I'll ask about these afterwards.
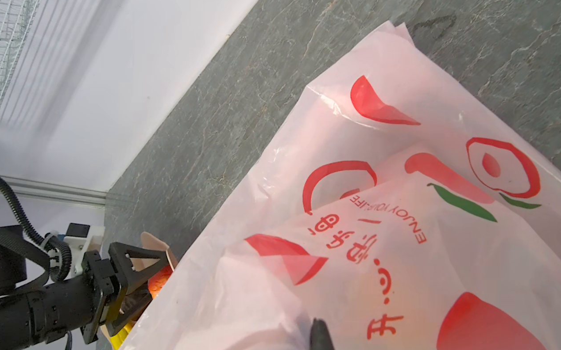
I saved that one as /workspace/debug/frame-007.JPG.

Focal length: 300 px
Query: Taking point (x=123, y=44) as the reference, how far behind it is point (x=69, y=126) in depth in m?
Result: Approx. 0.129m.
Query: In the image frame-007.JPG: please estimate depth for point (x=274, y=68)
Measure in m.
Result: Approx. 0.452m.
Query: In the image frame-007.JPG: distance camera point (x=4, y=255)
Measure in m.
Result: Approx. 0.343m.
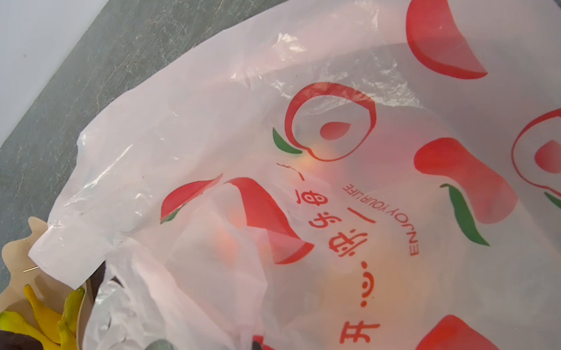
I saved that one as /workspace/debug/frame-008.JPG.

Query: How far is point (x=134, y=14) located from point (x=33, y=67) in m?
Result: Approx. 0.282m.
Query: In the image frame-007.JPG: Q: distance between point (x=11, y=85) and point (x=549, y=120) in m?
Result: Approx. 0.834m.
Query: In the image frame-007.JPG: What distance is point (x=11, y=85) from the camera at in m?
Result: Approx. 0.620m.
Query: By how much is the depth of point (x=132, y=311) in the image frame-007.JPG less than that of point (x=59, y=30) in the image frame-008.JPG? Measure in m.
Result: 0.068m.
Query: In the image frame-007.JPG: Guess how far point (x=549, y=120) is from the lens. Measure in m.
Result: Approx. 0.201m.
